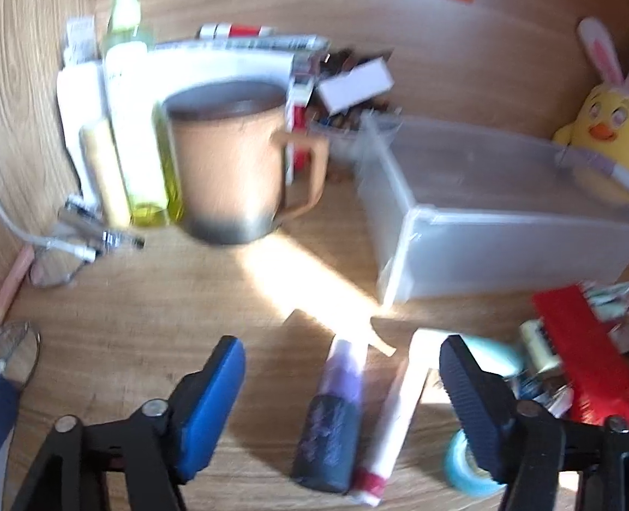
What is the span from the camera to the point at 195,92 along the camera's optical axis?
0.703 feet

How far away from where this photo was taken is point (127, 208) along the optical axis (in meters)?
0.266

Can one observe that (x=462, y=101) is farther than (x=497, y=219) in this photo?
Yes

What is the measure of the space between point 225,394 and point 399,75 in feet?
1.316

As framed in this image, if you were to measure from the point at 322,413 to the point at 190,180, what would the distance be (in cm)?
17.0

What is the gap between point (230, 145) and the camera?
0.650ft

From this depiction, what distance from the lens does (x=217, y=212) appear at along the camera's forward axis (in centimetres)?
23.1

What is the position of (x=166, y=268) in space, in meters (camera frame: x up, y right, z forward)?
(-0.010, -0.114, 0.241)

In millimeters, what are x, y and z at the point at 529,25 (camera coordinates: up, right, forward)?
(312, 280, 301)

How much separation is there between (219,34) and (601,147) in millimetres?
490

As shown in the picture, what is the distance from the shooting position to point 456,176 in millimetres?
325

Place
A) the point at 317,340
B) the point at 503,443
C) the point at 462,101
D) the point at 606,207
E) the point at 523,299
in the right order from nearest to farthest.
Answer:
1. the point at 503,443
2. the point at 317,340
3. the point at 523,299
4. the point at 606,207
5. the point at 462,101

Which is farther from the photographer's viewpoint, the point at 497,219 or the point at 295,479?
the point at 497,219

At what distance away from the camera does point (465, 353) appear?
0.093 metres

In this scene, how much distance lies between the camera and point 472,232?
0.586 ft

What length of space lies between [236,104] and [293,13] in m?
0.221

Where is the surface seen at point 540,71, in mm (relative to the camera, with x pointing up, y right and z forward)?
(266, 315, 345)

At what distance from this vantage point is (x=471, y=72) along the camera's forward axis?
35.8cm

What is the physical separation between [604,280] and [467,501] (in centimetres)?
24.8

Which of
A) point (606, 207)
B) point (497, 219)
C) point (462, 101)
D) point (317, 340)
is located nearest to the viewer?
point (497, 219)

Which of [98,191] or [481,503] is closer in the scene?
[481,503]

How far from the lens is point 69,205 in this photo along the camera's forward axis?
0.285 metres

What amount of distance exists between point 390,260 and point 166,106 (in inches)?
7.02
